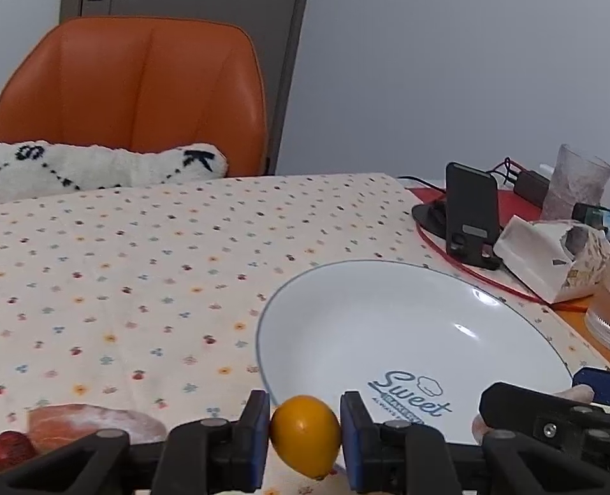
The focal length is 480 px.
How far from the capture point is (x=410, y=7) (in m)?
1.193

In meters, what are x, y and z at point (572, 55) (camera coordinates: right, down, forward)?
(0.542, -0.407, 0.806)

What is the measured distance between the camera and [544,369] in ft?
0.938

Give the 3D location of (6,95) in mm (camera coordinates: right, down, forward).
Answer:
(-494, -264, 650)

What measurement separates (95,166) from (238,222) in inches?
13.49

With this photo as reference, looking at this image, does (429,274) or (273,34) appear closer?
(429,274)

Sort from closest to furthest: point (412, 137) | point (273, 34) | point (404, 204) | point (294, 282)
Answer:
point (294, 282) → point (404, 204) → point (412, 137) → point (273, 34)

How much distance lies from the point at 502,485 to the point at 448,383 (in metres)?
0.231

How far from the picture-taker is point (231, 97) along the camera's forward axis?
0.706 meters

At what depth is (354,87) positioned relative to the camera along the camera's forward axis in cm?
146.3

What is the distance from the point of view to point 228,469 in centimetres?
9.5

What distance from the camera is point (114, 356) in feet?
0.890

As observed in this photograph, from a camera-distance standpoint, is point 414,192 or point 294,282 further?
point 414,192

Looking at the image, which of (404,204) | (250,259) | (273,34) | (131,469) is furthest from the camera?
(273,34)

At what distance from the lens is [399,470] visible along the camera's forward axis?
0.095m

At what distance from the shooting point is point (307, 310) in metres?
0.304

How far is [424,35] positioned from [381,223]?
0.898 m

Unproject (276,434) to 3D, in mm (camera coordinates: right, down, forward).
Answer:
(-8, 53, 127)

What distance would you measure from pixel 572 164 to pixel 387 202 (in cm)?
24.0

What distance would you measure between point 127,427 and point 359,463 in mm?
141

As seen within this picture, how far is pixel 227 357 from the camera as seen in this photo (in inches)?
11.40

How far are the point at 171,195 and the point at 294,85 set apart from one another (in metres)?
1.423

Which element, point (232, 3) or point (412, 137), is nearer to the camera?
point (412, 137)
